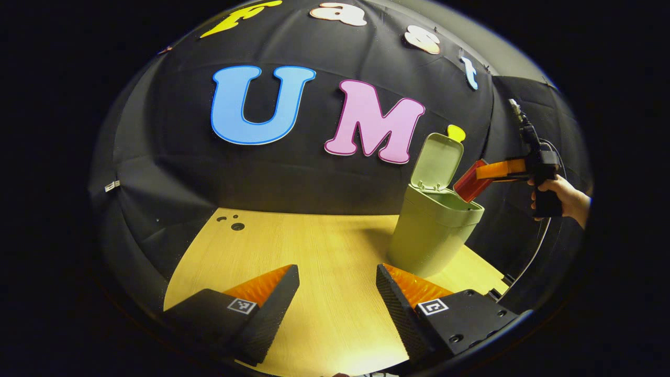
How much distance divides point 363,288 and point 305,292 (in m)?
0.148

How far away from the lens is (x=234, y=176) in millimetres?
515

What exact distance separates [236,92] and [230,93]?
0.074ft

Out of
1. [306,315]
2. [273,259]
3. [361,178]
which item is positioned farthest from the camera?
[361,178]

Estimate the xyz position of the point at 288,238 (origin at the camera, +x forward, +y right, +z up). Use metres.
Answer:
(0.531, -0.161, -0.176)

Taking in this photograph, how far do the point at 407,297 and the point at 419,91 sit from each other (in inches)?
28.33

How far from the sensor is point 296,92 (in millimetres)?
409

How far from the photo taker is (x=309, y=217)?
0.689 metres

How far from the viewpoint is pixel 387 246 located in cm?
55.6

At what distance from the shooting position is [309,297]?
0.318 meters

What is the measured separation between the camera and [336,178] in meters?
0.611

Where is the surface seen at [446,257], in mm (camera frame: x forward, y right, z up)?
(378, 321, -216)

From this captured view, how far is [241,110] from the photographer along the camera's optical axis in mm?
382

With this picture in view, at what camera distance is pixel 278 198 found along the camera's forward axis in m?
0.615

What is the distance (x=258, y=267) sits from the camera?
0.377m

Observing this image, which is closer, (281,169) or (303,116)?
(303,116)

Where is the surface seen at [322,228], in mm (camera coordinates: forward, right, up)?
(626, -54, -154)

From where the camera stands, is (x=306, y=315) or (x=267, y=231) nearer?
(x=306, y=315)

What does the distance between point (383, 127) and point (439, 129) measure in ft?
0.963

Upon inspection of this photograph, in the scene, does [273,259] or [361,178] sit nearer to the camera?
[273,259]

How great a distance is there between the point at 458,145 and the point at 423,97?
0.268 m

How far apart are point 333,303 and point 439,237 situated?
12.04 inches

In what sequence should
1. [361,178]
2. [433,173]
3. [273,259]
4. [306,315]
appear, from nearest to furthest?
[306,315]
[273,259]
[433,173]
[361,178]
